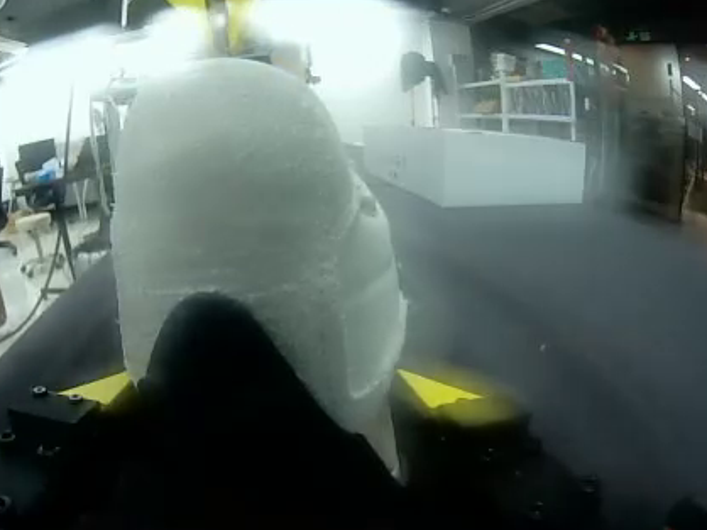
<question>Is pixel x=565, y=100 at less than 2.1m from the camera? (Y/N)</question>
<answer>N</answer>
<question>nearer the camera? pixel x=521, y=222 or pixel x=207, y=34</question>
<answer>pixel x=207, y=34</answer>
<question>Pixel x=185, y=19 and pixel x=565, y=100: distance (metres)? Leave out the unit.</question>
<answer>3.75</answer>
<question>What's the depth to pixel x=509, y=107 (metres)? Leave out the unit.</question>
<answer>3.69</answer>
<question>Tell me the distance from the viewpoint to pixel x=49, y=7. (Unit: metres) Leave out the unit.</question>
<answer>2.36</answer>
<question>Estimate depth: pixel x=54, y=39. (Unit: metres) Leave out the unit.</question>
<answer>2.61</answer>
